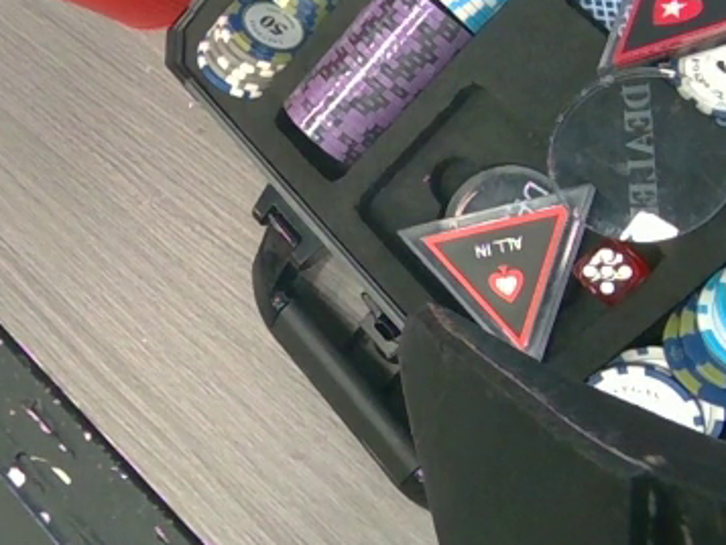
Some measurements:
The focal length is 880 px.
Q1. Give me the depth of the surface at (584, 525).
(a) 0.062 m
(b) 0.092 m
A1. b

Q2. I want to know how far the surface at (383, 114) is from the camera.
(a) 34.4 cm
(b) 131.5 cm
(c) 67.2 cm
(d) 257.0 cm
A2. a

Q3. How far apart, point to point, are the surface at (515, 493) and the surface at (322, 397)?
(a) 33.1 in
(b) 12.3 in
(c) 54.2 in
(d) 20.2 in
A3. b

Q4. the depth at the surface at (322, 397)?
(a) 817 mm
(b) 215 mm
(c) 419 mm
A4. c

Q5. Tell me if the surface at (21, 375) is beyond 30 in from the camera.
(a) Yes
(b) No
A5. b

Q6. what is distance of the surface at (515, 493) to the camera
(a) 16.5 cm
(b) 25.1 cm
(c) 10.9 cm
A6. c

